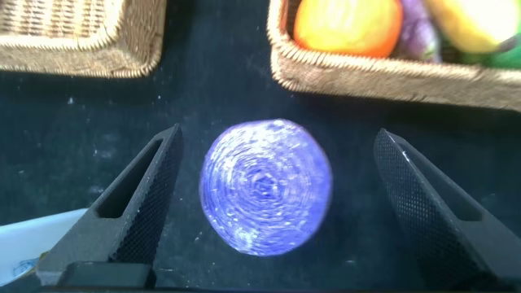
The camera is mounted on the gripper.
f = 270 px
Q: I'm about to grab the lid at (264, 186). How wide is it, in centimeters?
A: 6.3
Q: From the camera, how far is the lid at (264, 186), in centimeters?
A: 12.0
